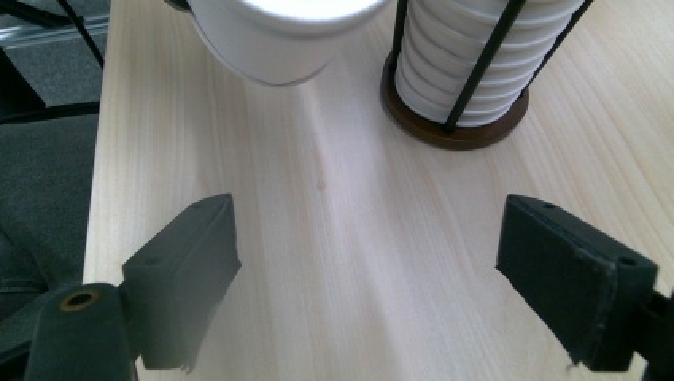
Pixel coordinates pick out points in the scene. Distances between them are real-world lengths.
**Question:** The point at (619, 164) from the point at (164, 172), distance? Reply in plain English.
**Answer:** The distance separating the point at (619, 164) and the point at (164, 172) is roughly 31.4 cm.

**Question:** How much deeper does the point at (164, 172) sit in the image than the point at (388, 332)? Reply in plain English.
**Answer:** Along the optical axis, the point at (164, 172) is offset behind the point at (388, 332) by 3.9 cm.

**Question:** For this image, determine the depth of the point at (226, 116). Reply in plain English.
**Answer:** The photo places the point at (226, 116) at a depth of 25.5 cm.

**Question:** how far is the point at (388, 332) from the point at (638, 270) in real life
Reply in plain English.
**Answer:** Taking depth into account, the point at (638, 270) and the point at (388, 332) are 15.0 cm apart.

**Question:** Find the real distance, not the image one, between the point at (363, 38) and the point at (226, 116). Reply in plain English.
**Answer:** The point at (363, 38) and the point at (226, 116) sit about 13.1 cm from each other.

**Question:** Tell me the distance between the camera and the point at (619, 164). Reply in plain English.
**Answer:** The point at (619, 164) has a depth from the camera of 23.9 cm.

